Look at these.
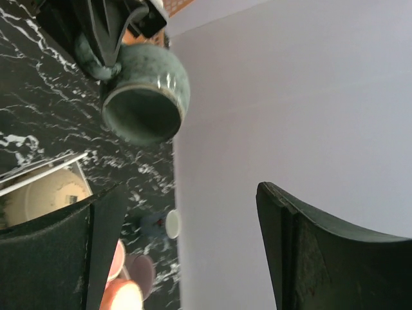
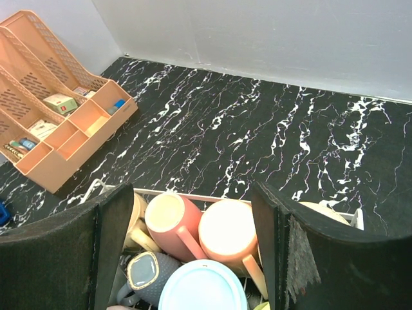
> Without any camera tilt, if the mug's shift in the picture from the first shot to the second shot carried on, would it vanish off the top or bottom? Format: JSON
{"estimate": "bottom"}
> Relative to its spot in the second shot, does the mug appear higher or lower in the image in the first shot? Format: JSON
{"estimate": "higher"}
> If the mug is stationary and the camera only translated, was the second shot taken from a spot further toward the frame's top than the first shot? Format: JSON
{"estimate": "yes"}
